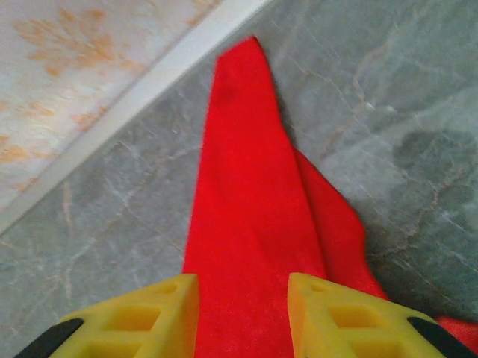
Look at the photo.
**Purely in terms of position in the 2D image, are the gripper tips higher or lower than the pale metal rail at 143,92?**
lower

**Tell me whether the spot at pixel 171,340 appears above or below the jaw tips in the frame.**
below

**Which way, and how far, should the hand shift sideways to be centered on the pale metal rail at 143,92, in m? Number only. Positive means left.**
0.067

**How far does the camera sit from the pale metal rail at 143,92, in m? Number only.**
0.196

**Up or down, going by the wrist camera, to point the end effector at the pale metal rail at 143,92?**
up

